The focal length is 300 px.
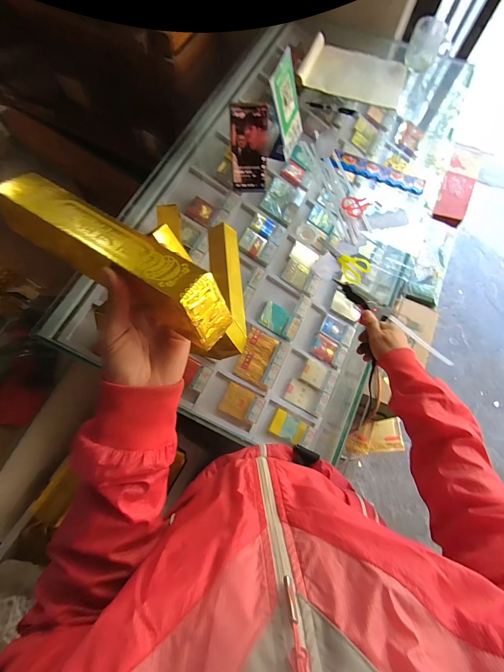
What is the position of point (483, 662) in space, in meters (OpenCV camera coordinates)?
(0.124, 0.174, 0.163)

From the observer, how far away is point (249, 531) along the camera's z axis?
239 mm

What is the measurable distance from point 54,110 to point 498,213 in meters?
2.224

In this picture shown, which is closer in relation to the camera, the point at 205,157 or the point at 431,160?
the point at 205,157

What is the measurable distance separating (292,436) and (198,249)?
47.7cm

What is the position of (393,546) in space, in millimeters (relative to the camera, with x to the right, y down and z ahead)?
(98, 145, 210)

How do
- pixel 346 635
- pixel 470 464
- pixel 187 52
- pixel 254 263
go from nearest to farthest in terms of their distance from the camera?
pixel 346 635 → pixel 470 464 → pixel 254 263 → pixel 187 52

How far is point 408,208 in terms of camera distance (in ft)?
2.910

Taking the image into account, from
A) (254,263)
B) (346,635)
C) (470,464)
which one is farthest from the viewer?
(254,263)

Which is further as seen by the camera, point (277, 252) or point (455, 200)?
point (455, 200)

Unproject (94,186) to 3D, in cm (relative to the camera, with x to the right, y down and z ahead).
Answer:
(-86.2, -81.5, 166.5)

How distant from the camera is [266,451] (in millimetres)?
442

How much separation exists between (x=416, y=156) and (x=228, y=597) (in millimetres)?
1227

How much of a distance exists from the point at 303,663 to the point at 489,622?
11.2cm

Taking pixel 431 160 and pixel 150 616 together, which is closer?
pixel 150 616

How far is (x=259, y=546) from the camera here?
0.227 metres

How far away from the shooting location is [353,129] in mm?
921

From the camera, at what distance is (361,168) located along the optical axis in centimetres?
70.5

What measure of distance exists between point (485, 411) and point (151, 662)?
155.3cm

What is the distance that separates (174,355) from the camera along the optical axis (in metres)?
0.292

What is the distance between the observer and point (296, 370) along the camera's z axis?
0.728 meters

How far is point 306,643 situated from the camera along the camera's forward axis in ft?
0.552

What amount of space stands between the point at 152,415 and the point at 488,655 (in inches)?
10.34
